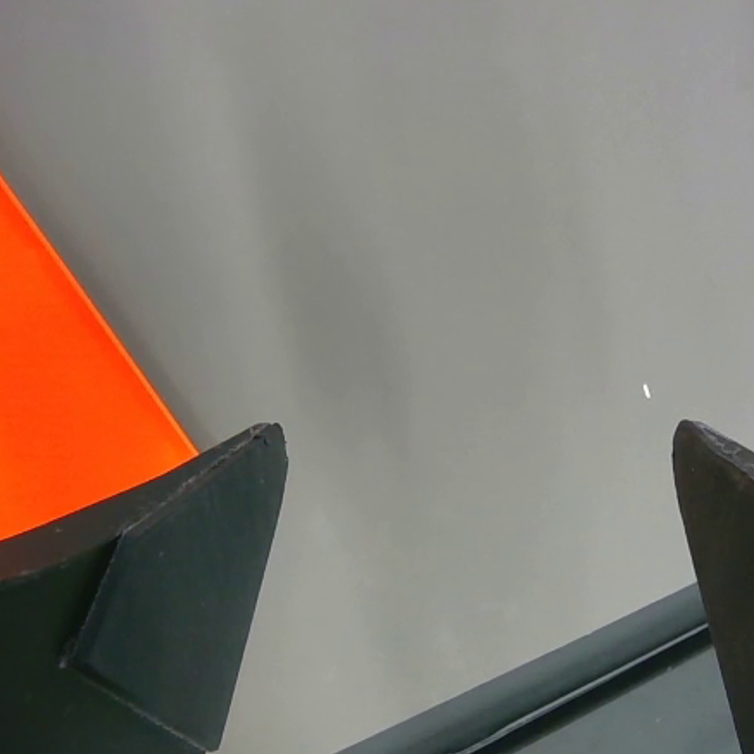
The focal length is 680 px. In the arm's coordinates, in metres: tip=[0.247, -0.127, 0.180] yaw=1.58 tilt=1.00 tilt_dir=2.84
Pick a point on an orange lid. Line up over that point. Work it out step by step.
Orange lid: at (40, 421)
Going straight down, the gripper lands at: (322, 415)
Error right in the image ≈ -0.107 m
Error up in the image ≈ 0.000 m
Image right, in the arm's axes = (cos(yaw), sin(yaw)) = (cos(1.58), sin(1.58)) = (-0.009, 1.000)
Image up, in the arm's axes = (-sin(yaw), cos(yaw)) = (-1.000, -0.009)
Move = error right × image right + error up × image up = -0.107 × (-0.009, 1.000) + 0.000 × (-1.000, -0.009) = (0.001, -0.107) m
Goal = tip + move = (0.247, -0.127) + (0.001, -0.107) = (0.248, -0.234) m
Distance to move = √(0.001² + (-0.107)²) = 0.107 m
Lined up before the move (within 0.02 m)? 0.107 ≥ 0.02, so no
